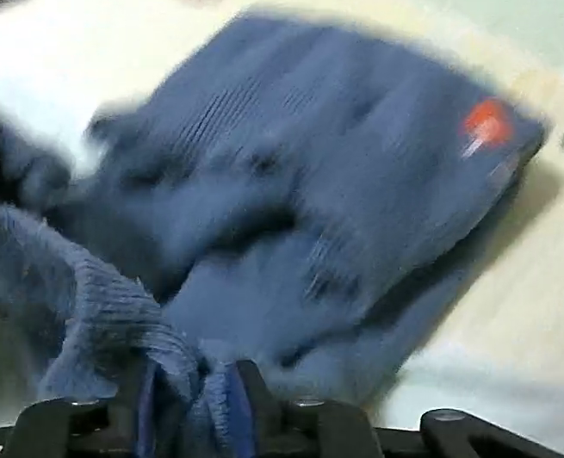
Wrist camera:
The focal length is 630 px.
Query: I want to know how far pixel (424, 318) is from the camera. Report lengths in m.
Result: 0.290 meters
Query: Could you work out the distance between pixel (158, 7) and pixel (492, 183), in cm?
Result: 32.1 centimeters
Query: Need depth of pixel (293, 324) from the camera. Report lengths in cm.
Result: 26.9 centimeters
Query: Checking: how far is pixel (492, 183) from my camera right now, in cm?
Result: 31.3 centimeters
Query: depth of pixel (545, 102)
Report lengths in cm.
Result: 45.7 centimeters
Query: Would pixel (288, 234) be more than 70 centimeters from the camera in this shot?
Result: No
